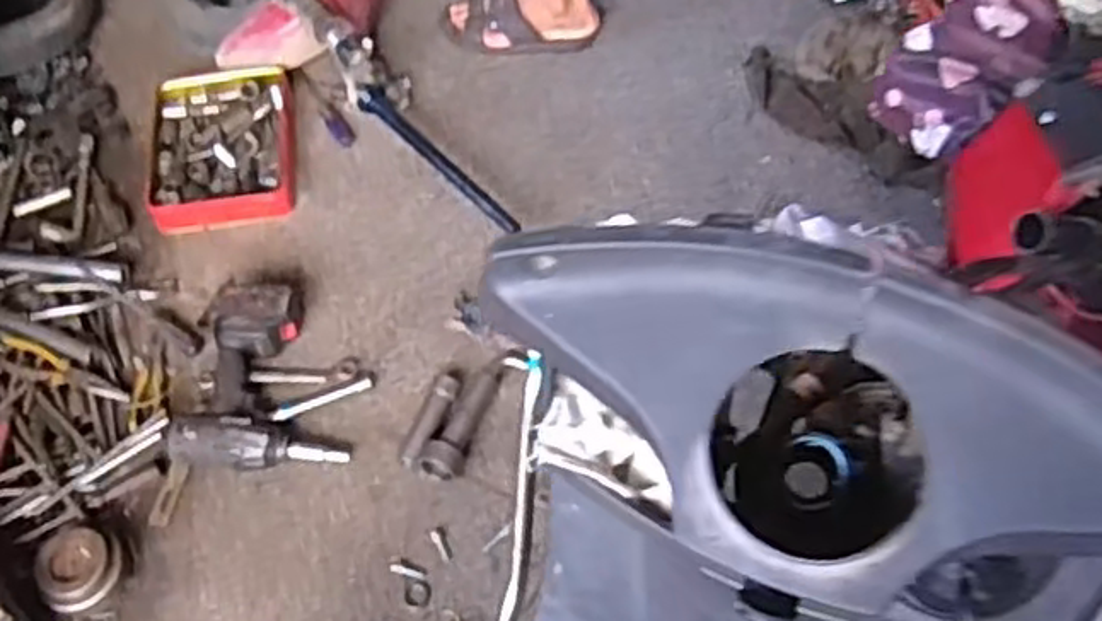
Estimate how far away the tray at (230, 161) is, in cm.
169.6
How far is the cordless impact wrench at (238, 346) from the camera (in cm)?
149.6
